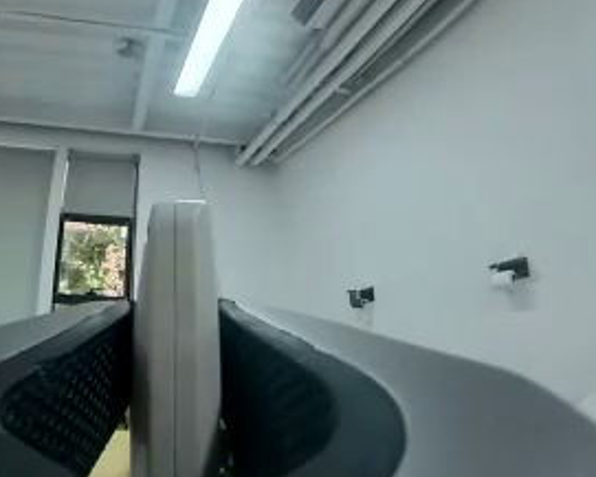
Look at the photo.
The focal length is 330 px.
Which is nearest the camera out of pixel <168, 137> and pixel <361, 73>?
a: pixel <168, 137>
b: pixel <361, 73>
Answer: b
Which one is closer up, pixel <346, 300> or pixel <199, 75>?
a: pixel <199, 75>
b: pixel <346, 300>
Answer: a
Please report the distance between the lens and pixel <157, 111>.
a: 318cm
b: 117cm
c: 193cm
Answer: a
